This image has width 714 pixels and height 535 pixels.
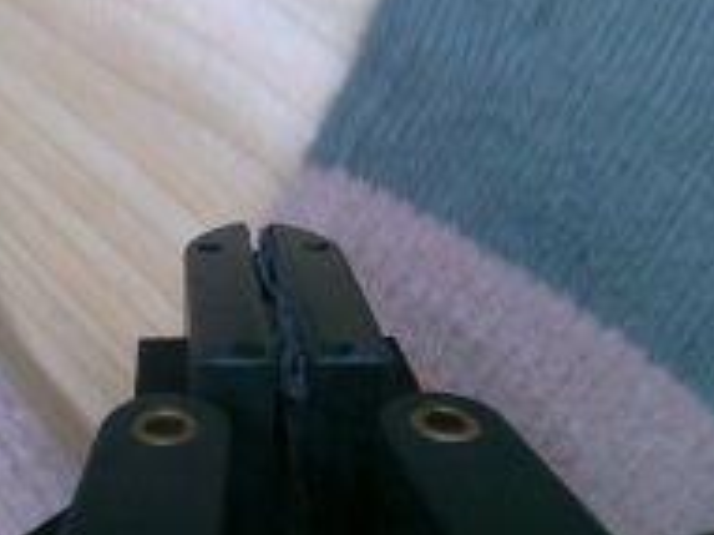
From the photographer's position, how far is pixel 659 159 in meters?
0.155

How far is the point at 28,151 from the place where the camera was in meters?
0.151

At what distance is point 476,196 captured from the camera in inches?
5.83

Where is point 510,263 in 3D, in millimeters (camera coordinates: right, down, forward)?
(25, -1, 144)

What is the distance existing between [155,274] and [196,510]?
0.310 feet

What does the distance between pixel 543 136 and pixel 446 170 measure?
0.019m

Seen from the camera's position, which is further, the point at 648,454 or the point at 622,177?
the point at 622,177

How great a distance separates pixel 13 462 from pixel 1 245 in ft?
0.134

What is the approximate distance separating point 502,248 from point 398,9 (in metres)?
0.050

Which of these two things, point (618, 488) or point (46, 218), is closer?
point (618, 488)

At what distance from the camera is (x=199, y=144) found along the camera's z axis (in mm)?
156

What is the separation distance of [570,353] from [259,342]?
73mm

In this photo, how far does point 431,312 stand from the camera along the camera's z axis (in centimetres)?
12.9

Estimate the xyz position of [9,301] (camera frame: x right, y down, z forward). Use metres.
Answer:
(-0.065, 0.007, 0.144)

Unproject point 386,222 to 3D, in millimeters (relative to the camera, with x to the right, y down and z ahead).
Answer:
(4, -8, 142)

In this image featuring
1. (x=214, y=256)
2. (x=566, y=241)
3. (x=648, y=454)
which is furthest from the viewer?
(x=566, y=241)

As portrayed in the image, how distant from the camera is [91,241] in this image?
0.487 feet

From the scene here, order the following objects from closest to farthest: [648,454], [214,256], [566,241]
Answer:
[214,256]
[648,454]
[566,241]

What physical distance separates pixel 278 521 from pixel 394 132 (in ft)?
0.274

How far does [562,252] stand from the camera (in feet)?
0.483

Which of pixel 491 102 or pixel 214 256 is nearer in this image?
pixel 214 256

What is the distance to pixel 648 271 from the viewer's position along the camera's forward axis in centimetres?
15.0

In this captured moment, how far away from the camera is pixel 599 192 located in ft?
0.497
